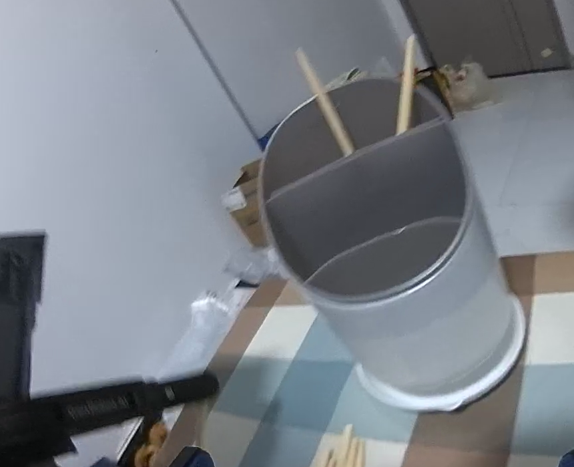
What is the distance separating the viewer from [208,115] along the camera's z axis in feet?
4.32

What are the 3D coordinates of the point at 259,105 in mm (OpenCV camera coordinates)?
(-119, -471, 1475)

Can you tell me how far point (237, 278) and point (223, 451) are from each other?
1.02m

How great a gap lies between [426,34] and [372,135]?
2.43 m

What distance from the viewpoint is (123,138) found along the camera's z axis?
3.614ft

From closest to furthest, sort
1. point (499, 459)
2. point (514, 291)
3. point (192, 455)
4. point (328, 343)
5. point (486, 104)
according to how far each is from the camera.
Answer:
point (192, 455) < point (499, 459) < point (514, 291) < point (328, 343) < point (486, 104)

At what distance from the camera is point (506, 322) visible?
209 millimetres

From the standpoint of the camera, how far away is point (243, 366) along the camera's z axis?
365mm

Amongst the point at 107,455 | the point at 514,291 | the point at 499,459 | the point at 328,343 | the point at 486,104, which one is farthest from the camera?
the point at 486,104

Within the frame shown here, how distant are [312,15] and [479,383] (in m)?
1.88

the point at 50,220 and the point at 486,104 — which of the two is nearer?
the point at 50,220

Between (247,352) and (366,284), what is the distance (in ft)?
0.72

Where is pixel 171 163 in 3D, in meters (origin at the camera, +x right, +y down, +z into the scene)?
(-0.354, -0.221, 1.207)

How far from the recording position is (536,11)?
67.83 inches

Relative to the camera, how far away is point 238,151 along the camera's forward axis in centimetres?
139.4

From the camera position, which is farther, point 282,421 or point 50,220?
point 50,220

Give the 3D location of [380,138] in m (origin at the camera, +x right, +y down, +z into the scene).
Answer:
(0.053, -0.058, 0.238)

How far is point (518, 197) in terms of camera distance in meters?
1.05

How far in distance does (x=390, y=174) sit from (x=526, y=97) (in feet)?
6.19

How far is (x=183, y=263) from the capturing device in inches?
47.42

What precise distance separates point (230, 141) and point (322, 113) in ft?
3.84

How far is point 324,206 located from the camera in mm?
230

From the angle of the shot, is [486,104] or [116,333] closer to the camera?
[116,333]
